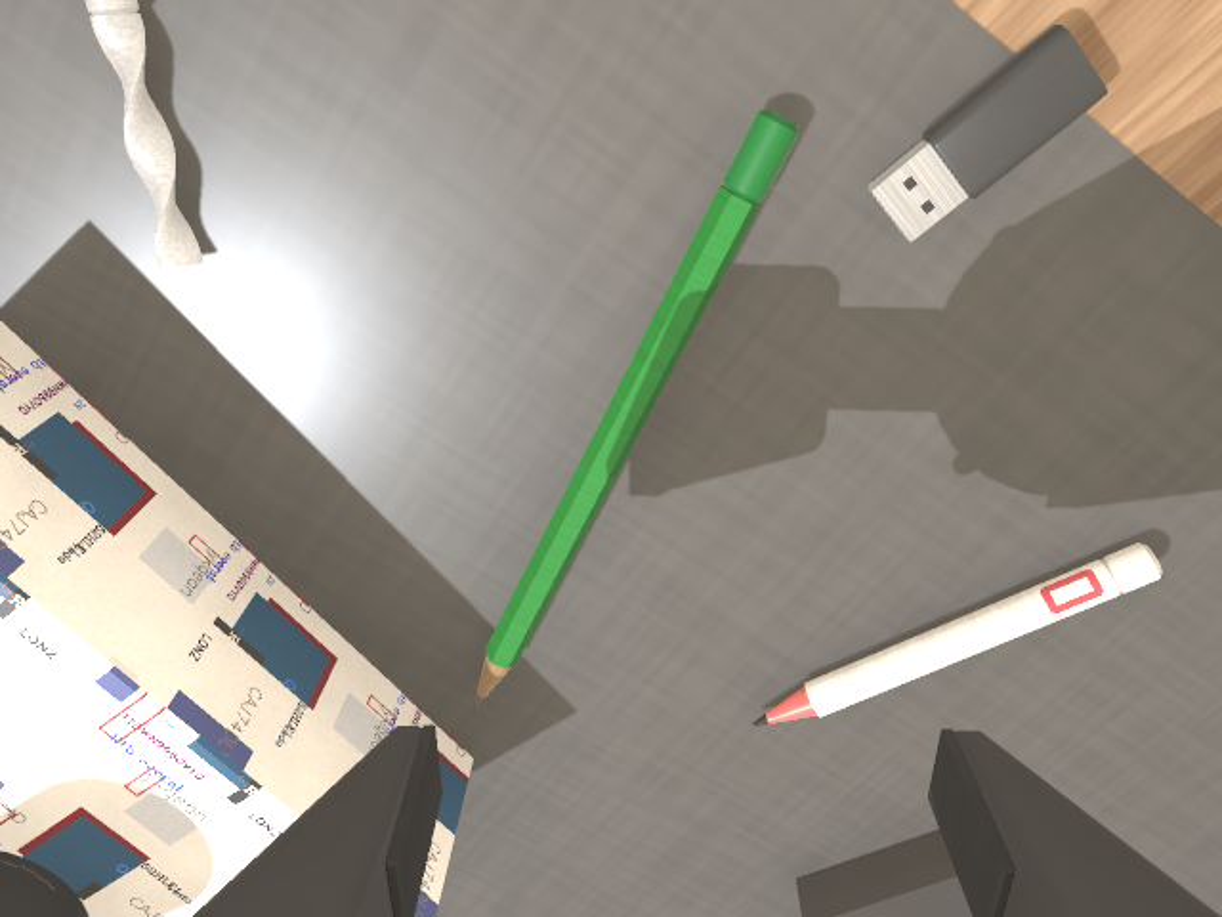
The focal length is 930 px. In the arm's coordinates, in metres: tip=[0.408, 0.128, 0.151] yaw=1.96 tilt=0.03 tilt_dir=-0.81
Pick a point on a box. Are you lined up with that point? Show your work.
Box: pixel (161, 673)
Spot straight below the gripper: (678, 556)
Error right in the image ~ -0.095 m
Error up in the image ~ -0.001 m
Image right, in the arm's axes = (cos(yaw), sin(yaw)) = (cos(1.96), sin(1.96)) = (-0.379, 0.925)
Image up, in the arm's axes = (-sin(yaw), cos(yaw)) = (-0.925, -0.379)
Move = error right * image right + error up * image up = -0.095 * (-0.379, 0.925) + (-0.001) * (-0.925, -0.379) = (0.037, -0.087) m
Goal = tip + move = (0.408, 0.128) + (0.037, -0.087) = (0.445, 0.041) m
Distance to move = sqrt(0.037**2 + (-0.087)**2) = 0.095 m
Lined up (within 0.02 m)? 0.095 >= 0.02, so no
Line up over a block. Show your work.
Block: pixel (888, 883)
Spot straight below the gripper: (678, 556)
Error right in the image ~ 0.054 m
Error up in the image ~ -0.088 m
Image right, in the arm's axes = (cos(yaw), sin(yaw)) = (cos(1.96), sin(1.96)) = (-0.379, 0.925)
Image up, in the arm's axes = (-sin(yaw), cos(yaw)) = (-0.925, -0.379)
Move = error right * image right + error up * image up = 0.054 * (-0.379, 0.925) + (-0.088) * (-0.925, -0.379) = (0.061, 0.083) m
Goal = tip + move = (0.408, 0.128) + (0.061, 0.083) = (0.469, 0.211) m
Distance to move = sqrt(0.061**2 + 0.083**2) = 0.103 m
Lined up already (within 0.02 m)? 0.103 >= 0.02, so no
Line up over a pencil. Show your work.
Pencil: pixel (642, 384)
Spot straight below the gripper: (678, 556)
Error right in the image ~ -0.009 m
Error up in the image ~ 0.042 m
Image right, in the arm's axes = (cos(yaw), sin(yaw)) = (cos(1.96), sin(1.96)) = (-0.379, 0.925)
Image up, in the arm's axes = (-sin(yaw), cos(yaw)) = (-0.925, -0.379)
Move = error right * image right + error up * image up = -0.009 * (-0.379, 0.925) + 0.042 * (-0.925, -0.379) = (-0.035, -0.024) m
Goal = tip + move = (0.408, 0.128) + (-0.035, -0.024) = (0.373, 0.104) m
Distance to move = sqrt((-0.035)**2 + (-0.024)**2) = 0.042 m
Lined up already (within 0.02 m)? 0.042 >= 0.02, so no
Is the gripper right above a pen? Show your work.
Pen: pixel (972, 633)
Spot straight below the gripper: (678, 556)
Error right in the image ~ 0.062 m
Error up in the image ~ -0.014 m
Image right, in the arm's axes = (cos(yaw), sin(yaw)) = (cos(1.96), sin(1.96)) = (-0.379, 0.925)
Image up, in the arm's axes = (-sin(yaw), cos(yaw)) = (-0.925, -0.379)
Move = error right * image right + error up * image up = 0.062 * (-0.379, 0.925) + (-0.014) * (-0.925, -0.379) = (-0.011, 0.063) m
Goal = tip + move = (0.408, 0.128) + (-0.011, 0.063) = (0.397, 0.191) m
Distance to move = sqrt((-0.011)**2 + 0.063**2) = 0.064 m
Lined up (within 0.02 m)? 0.064 >= 0.02, so no
